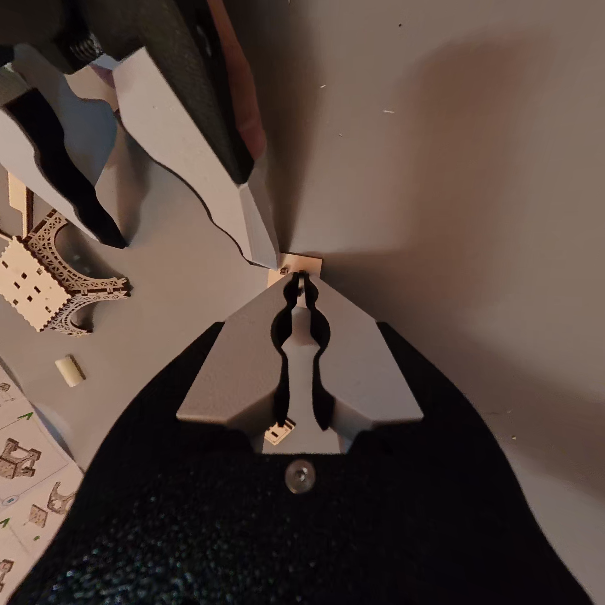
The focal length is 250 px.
The point at (33, 238) is at a depth of 160 mm.
The z-distance from the camera to the point at (552, 440) is 158 mm.
Measured from the camera, the point at (485, 440) is 60 mm away.
The point at (184, 377) lies at roughly 75 mm from the camera.
